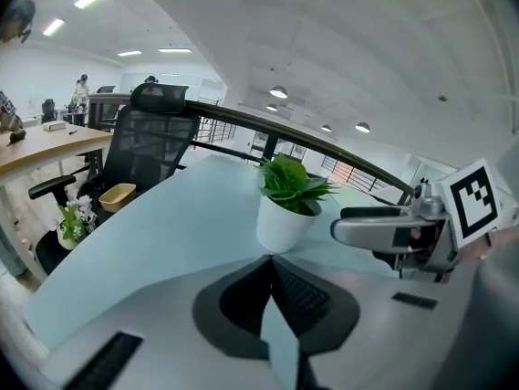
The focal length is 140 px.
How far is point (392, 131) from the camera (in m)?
3.458
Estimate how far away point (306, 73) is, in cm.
358.5
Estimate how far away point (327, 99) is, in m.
4.600
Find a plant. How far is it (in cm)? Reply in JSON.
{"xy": [288, 186], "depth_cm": 19.6}
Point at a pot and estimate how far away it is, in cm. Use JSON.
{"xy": [282, 227], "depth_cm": 20.0}
